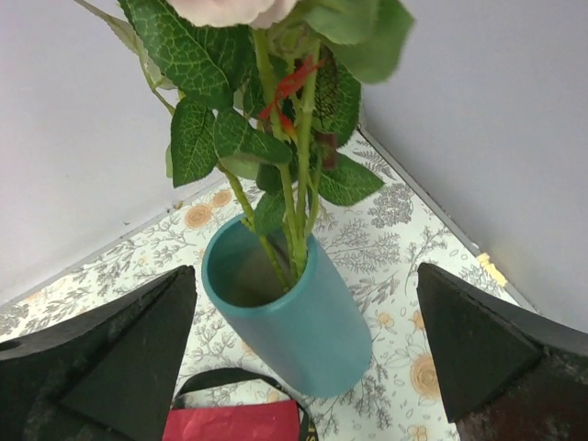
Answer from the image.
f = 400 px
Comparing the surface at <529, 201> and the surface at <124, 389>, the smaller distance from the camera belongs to the surface at <124, 389>.
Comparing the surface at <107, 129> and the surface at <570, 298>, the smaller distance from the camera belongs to the surface at <570, 298>.
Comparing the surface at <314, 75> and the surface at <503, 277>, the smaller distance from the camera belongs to the surface at <314, 75>.
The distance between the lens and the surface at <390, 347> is 15.4 inches.
